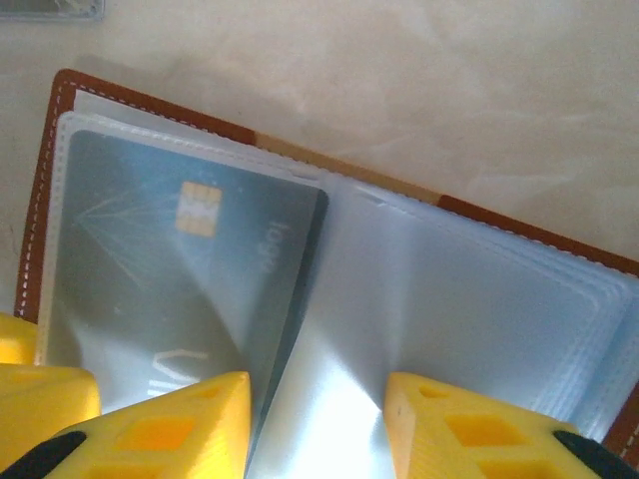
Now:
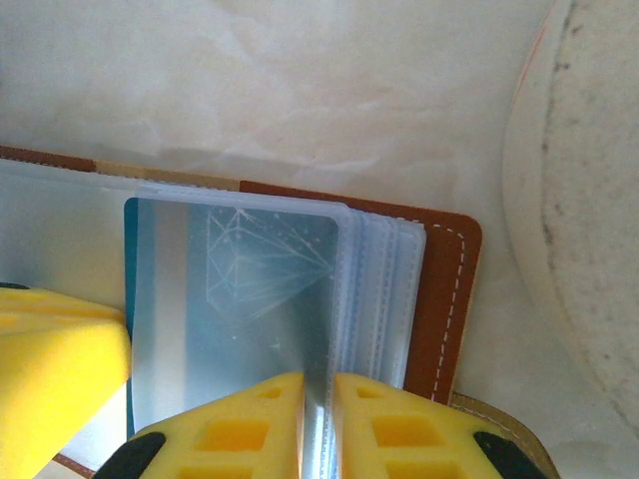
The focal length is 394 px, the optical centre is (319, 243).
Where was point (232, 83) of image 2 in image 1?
[412, 66]
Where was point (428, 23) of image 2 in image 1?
out of view
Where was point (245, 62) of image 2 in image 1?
[433, 46]
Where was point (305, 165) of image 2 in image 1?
[484, 171]
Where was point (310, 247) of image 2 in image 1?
moved
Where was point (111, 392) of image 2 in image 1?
moved
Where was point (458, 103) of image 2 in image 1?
out of view
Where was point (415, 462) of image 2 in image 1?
on the gripper
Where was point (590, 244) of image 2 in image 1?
out of view
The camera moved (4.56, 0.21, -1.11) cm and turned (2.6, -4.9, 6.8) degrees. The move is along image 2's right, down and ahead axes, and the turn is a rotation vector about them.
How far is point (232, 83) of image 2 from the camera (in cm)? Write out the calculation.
Match in image 1: (412, 66)
Lens distortion: small
Corrected for the turn = (412, 66) rotated by (-2.6, 4.9, -6.8) degrees = (425, 72)
Disparity in x = 425 − 232 = 193 px
Pixels from centre = 425 − 319 = 106 px
Depth = (focal length × move right − pixels from centre × move ahead) / disparity = (394 × 4.56 − 106 × (-1.11)) / 193 = (1796.64 − (-117.66)) / 193 = 1914.3 / 193 = 9.9 cm
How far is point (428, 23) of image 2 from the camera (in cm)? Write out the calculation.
Match in image 1: out of view, so can't triangulate
Depth ≈ 8.3 cm
